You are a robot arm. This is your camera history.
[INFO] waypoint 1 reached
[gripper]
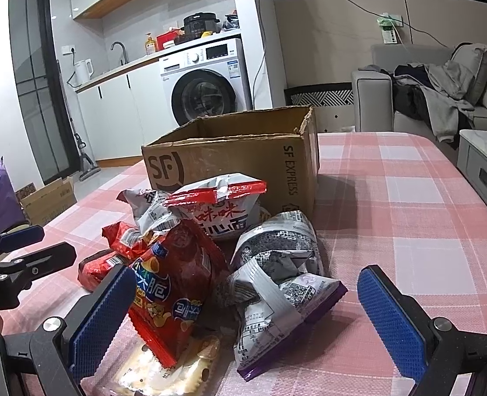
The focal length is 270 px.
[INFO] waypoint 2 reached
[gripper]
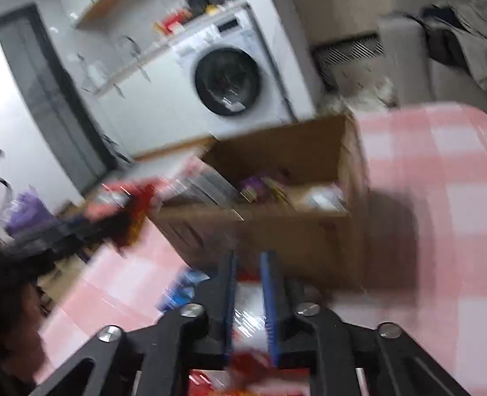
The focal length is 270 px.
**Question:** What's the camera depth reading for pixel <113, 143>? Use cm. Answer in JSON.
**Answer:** {"result_cm": 308.1}

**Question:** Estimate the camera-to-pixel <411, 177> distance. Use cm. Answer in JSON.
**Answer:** {"result_cm": 36.2}

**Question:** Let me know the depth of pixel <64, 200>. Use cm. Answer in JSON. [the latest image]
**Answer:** {"result_cm": 181.1}

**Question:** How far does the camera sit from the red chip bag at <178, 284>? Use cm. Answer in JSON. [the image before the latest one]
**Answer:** {"result_cm": 19.7}

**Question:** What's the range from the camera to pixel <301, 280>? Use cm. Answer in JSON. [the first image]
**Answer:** {"result_cm": 19.7}

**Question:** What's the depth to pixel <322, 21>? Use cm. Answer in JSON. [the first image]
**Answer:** {"result_cm": 199.8}

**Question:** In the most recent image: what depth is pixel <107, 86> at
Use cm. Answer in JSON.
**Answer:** {"result_cm": 264.6}

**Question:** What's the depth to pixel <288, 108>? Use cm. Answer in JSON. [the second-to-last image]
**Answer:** {"result_cm": 44.4}

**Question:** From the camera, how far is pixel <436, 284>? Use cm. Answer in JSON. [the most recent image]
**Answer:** {"result_cm": 22.4}

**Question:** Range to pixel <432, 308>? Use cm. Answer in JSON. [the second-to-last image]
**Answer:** {"result_cm": 18.8}

